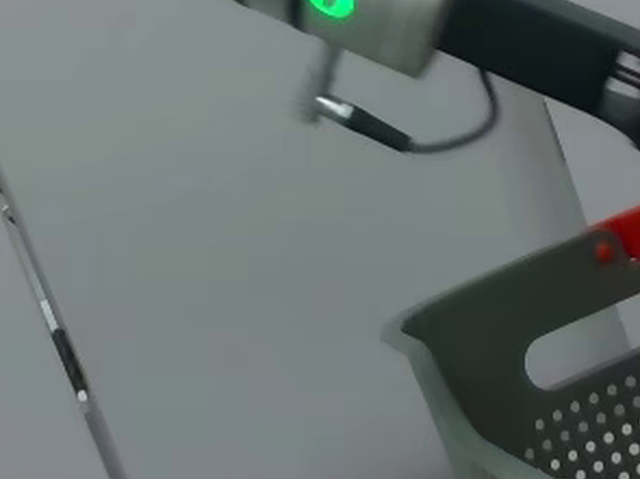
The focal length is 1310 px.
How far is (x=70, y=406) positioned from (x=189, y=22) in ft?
0.839

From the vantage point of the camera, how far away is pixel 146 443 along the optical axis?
84.0cm

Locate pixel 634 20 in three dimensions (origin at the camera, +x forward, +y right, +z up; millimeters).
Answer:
(786, 183, 129)

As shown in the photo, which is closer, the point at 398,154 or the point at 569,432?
the point at 569,432

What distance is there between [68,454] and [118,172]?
0.182m

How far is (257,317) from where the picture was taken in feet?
2.808

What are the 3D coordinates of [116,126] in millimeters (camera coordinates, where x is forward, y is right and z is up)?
(821, -129, 71)

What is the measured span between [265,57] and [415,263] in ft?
0.561

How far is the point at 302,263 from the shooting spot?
86.3 cm

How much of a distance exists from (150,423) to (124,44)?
0.798 feet

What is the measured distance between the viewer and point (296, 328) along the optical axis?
0.864m

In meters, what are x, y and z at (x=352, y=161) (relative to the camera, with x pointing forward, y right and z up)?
(0.869, 0.022, 0.052)

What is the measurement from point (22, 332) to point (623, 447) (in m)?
0.373

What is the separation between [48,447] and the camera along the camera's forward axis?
0.823 metres

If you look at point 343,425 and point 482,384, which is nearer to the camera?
point 482,384

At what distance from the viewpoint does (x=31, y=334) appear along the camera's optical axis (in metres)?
0.816

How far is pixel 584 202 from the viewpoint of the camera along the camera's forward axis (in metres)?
0.913

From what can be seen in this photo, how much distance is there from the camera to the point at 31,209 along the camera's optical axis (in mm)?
810

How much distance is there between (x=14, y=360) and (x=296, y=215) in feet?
0.668

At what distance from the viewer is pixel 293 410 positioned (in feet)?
2.841

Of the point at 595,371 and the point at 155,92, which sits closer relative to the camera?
the point at 595,371
